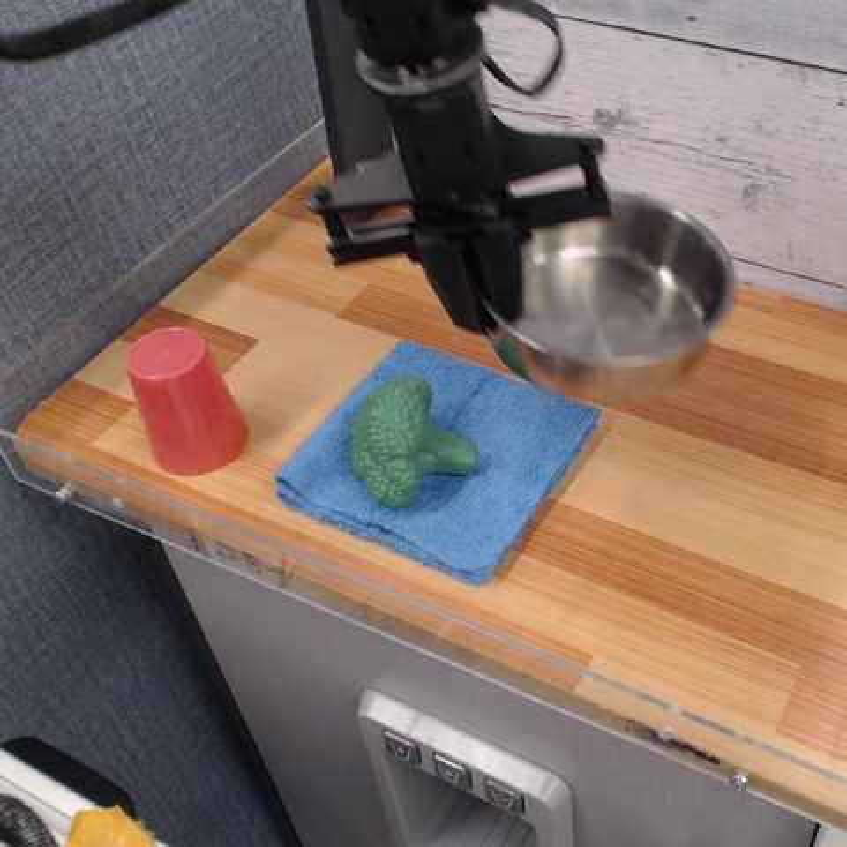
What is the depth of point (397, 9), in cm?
30.7
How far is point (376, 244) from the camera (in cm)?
37.7
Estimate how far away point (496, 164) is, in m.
0.360
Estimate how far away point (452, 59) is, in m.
0.318
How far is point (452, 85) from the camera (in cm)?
31.9
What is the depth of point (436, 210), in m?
0.378
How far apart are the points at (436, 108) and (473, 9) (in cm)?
3.2
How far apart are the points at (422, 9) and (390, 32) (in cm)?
1.4
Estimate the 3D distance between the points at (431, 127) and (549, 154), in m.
0.043
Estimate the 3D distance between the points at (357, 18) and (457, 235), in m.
0.087
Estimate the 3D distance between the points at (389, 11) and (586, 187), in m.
0.094
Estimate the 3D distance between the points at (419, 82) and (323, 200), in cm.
6.5
